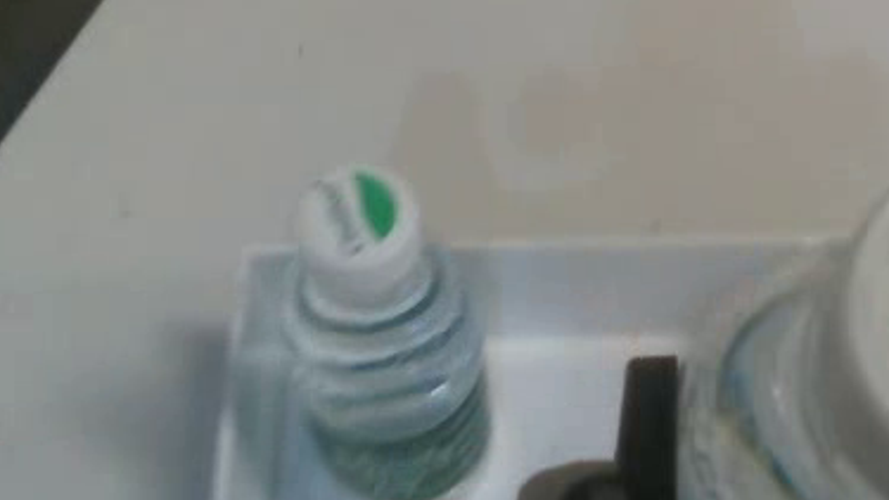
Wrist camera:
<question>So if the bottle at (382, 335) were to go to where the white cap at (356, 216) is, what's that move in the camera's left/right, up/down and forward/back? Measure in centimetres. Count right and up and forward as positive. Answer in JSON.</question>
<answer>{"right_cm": -0.3, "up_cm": 3.3, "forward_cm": -2.5}</answer>
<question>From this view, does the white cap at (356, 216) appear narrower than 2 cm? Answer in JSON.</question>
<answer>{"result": false}</answer>
